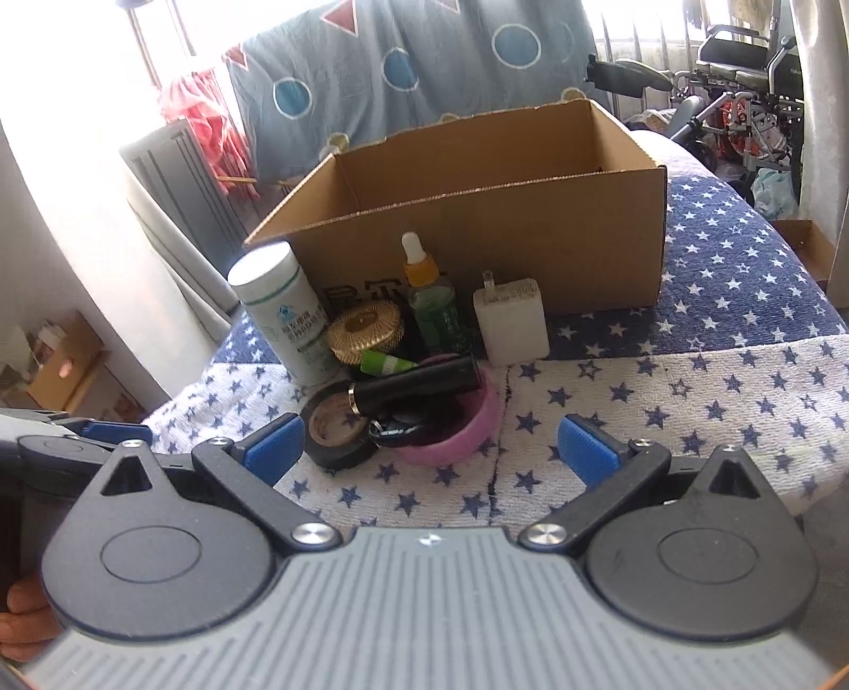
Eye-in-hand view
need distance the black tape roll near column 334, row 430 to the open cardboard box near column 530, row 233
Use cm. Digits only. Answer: 20.0
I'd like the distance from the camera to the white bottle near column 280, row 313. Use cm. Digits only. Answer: 27.6
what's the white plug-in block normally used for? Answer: charging electronic devices
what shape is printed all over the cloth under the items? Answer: stars
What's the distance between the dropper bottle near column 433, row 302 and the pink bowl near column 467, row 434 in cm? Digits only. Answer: 9.6
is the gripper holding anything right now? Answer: no, its jaws are open and there's nothing between them.
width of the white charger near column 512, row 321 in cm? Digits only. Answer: 4.5
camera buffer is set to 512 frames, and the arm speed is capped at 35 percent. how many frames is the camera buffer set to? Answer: the camera buffer is set to 512 frames.
